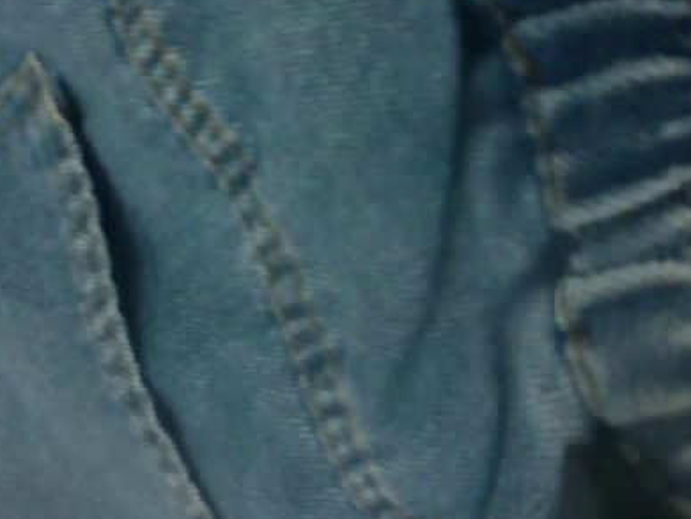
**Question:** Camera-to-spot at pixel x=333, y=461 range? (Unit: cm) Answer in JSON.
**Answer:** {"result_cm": 17.5}

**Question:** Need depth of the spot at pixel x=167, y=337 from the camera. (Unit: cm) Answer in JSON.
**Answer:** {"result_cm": 19.4}

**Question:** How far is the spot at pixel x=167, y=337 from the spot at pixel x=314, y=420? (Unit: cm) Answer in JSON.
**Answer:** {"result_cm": 3.5}

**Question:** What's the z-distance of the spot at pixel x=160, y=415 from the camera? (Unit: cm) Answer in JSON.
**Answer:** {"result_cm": 19.9}

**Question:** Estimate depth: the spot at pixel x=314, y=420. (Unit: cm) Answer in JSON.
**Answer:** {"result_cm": 17.5}

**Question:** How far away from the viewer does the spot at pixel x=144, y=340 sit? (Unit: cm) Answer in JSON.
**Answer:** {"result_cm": 19.8}

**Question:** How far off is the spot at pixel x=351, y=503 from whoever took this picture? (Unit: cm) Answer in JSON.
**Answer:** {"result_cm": 17.4}

